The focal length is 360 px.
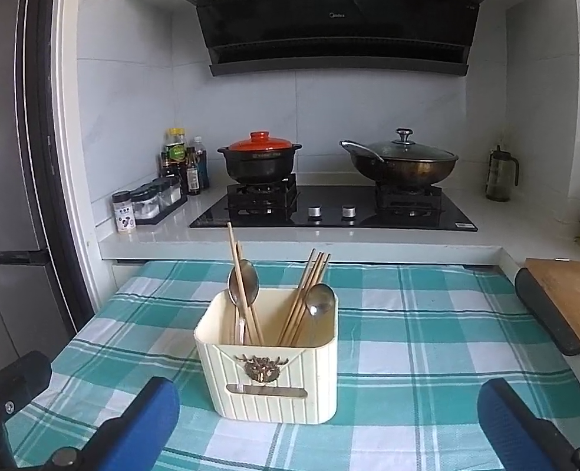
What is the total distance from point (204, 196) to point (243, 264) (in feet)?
2.774

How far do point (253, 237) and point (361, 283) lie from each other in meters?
0.282

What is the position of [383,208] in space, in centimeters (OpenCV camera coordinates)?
(26.0, -7.7, 99.2)

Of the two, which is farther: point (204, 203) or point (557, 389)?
point (204, 203)

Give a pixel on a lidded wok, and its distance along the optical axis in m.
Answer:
(401, 157), 0.888 m

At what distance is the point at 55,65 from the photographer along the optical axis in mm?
676

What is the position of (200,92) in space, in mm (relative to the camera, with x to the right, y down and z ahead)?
(-353, -552, 1296)

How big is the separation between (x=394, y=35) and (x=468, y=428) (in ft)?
3.604

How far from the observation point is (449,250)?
0.763 m

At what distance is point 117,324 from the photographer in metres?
0.634

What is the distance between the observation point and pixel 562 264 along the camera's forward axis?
589 mm

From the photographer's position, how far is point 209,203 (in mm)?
1169

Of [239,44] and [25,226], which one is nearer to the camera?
[25,226]

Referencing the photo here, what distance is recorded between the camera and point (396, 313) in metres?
0.624

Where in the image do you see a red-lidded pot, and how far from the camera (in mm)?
[258, 157], 1005 mm

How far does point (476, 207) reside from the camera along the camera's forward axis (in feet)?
3.369

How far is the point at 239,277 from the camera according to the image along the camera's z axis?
0.462 meters

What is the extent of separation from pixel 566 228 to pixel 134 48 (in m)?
1.400

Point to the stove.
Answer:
[335, 211]

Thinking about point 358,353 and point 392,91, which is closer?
point 358,353
